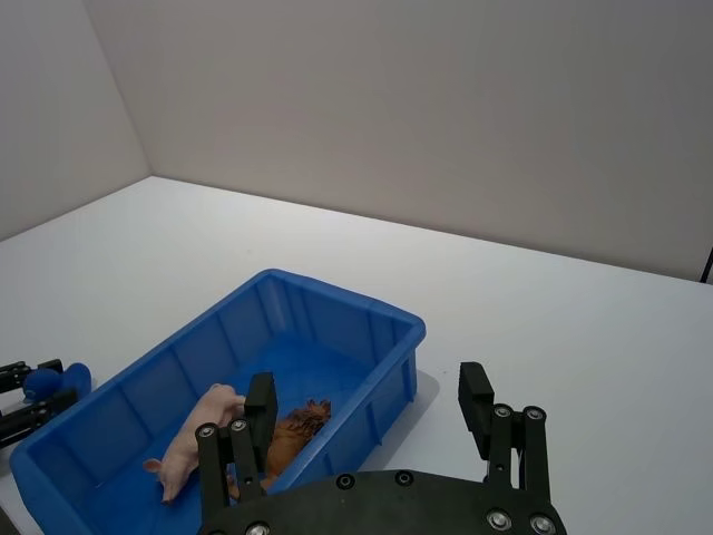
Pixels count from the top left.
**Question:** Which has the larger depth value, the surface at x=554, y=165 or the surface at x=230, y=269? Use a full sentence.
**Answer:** When the surface at x=554, y=165 and the surface at x=230, y=269 are compared by camera distance, the farther is the surface at x=230, y=269.

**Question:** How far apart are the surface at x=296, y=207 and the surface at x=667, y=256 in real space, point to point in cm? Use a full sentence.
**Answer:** The distance of the surface at x=296, y=207 from the surface at x=667, y=256 is about 48 centimetres.

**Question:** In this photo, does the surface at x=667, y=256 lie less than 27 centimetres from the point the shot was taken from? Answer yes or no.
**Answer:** no

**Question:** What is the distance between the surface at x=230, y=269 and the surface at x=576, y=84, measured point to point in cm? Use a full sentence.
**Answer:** A string stretched from the surface at x=230, y=269 to the surface at x=576, y=84 would measure 44 centimetres.

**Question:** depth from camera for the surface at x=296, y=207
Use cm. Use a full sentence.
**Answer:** The camera sees the surface at x=296, y=207 at a depth of 69 centimetres.

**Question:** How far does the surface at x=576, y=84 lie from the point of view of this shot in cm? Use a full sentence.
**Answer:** The surface at x=576, y=84 lies at roughly 40 centimetres from the camera.

